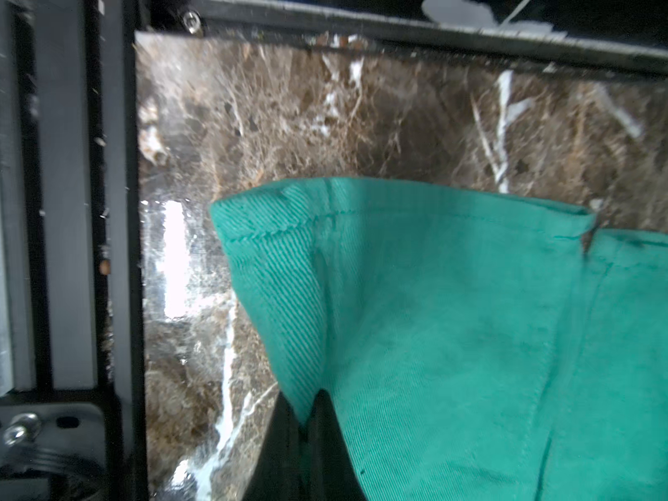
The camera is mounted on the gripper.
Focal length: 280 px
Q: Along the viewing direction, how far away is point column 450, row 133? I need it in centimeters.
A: 16
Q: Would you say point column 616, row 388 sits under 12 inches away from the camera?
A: Yes
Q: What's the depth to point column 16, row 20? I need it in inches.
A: 4
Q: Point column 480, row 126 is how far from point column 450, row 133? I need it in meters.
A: 0.02
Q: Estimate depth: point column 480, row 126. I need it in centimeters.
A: 16
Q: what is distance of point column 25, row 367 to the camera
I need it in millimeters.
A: 132
